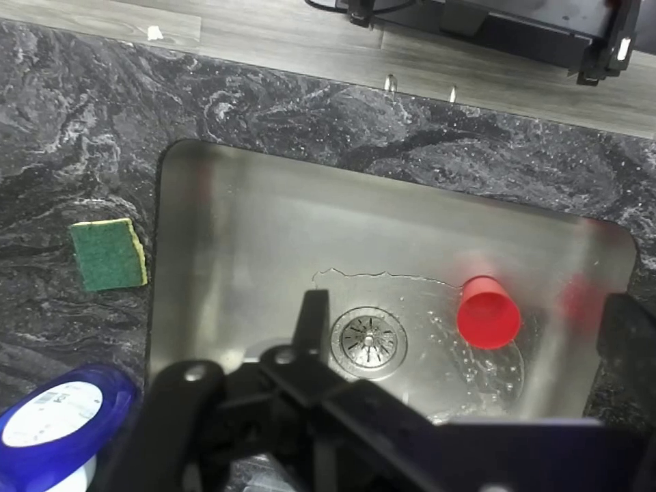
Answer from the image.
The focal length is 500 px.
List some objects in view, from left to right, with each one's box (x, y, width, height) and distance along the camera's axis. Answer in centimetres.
- green sponge: [69, 218, 79, 73]; 56.7 cm
- stainless steel sink: [150, 141, 487, 281]; 70.7 cm
- red plastic cup: [456, 276, 65, 73]; 62.3 cm

